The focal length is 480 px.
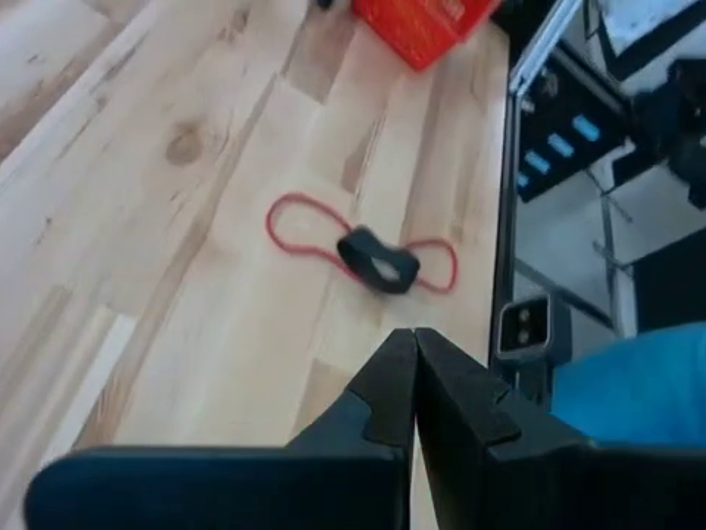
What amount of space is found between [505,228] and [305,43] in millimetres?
230

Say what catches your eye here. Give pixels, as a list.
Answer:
- reddish band (436, 242)

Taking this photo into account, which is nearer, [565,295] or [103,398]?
[103,398]

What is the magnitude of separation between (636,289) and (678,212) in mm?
529

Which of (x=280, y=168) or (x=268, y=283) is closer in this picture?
(x=268, y=283)

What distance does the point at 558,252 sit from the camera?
1.963 meters

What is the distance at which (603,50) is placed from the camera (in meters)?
3.115

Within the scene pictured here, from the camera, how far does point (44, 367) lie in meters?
0.210

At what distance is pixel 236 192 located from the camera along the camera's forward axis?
294 millimetres

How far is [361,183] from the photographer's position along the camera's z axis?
1.156 ft

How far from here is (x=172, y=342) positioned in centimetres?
24.1

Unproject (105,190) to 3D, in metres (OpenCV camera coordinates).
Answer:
(-0.129, -0.039, 0.254)

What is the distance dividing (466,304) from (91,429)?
10.01 inches

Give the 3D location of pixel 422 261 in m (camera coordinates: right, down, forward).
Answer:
(0.052, -0.003, 0.354)

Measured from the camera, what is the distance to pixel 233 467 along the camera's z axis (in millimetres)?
35

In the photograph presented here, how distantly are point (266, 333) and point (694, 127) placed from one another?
65.4 cm

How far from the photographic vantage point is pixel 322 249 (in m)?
0.311

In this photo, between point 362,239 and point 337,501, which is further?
point 362,239
